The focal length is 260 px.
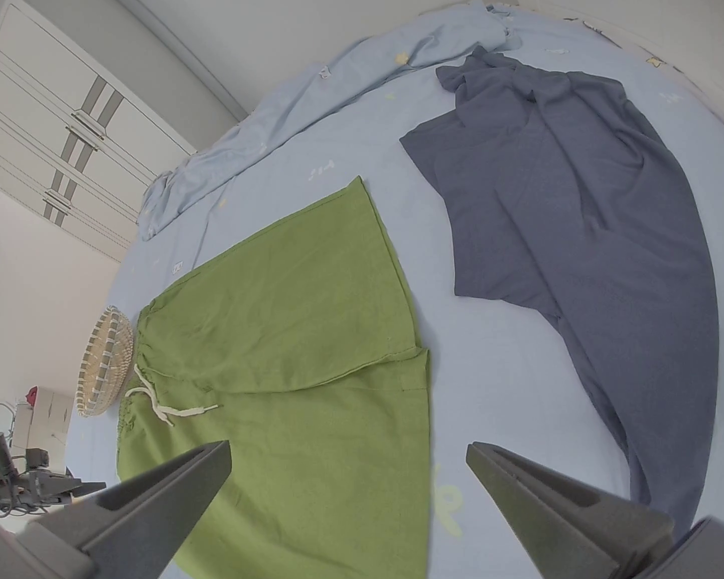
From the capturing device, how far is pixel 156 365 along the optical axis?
32.8cm

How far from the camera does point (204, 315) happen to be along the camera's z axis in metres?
0.342

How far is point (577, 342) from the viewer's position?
0.144m

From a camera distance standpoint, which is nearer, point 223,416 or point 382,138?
point 223,416

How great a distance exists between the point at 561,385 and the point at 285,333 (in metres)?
0.243

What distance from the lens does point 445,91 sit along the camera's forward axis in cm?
39.1

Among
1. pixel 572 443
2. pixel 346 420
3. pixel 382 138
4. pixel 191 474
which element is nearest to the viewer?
pixel 191 474

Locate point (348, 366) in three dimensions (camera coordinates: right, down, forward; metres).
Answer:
(-0.011, 0.062, 0.205)

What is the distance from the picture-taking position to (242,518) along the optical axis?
174 millimetres

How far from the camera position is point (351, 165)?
380mm

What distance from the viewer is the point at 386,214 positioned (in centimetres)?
29.5

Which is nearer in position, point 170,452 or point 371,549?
point 371,549

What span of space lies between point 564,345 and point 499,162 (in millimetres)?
195

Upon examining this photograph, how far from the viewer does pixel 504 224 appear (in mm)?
215

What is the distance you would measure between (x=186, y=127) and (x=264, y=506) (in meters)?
1.527

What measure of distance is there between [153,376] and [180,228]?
19.66 inches

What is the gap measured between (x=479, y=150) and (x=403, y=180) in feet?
0.315

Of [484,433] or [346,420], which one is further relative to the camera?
[346,420]

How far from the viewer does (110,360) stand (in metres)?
0.360

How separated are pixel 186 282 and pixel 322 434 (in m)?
0.404

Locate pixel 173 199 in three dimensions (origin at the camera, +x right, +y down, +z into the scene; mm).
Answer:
(-645, -331, 759)

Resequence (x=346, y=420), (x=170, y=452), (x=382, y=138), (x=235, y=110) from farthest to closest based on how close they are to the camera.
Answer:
(x=235, y=110), (x=382, y=138), (x=170, y=452), (x=346, y=420)

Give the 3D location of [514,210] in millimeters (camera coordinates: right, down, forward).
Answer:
(136, -73, 215)
